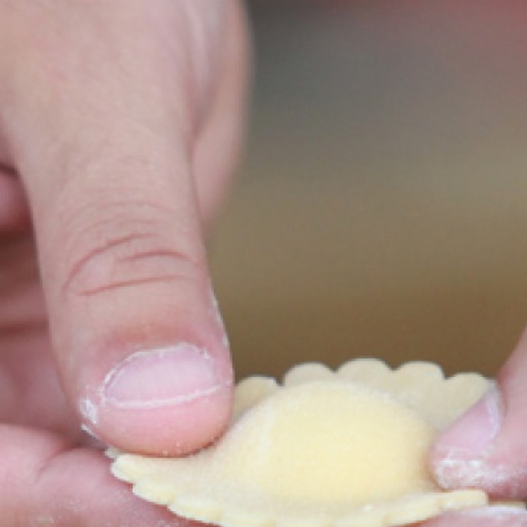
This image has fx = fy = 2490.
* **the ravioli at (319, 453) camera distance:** 391 millimeters
